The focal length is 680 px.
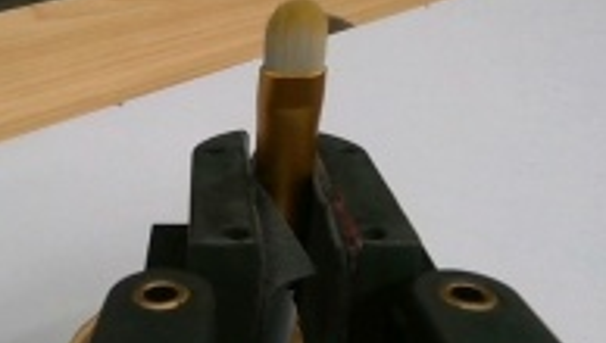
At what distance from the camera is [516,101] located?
36.9cm

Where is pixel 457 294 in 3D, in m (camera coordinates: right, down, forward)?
(0.016, 0.013, 0.076)

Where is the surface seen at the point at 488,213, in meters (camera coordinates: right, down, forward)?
(0.080, 0.018, 0.313)

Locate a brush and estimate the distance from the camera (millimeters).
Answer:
[292, 98], 96 millimeters

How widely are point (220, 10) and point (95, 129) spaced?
13.5 cm

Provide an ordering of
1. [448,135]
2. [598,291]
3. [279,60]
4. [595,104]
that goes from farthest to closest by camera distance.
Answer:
[595,104] → [448,135] → [598,291] → [279,60]

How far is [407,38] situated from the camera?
0.377 m

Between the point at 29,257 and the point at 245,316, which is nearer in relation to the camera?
the point at 245,316

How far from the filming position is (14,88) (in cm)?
30.3

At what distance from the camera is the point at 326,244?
8.9 cm

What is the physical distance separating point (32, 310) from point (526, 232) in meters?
0.209

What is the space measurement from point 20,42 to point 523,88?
0.862 feet

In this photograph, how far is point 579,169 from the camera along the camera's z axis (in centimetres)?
34.8

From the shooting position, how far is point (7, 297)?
22.1 cm

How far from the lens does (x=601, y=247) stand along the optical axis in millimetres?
318

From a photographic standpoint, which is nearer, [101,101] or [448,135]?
[101,101]

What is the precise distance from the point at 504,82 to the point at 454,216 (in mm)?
106

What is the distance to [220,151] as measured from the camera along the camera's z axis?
4.24 inches
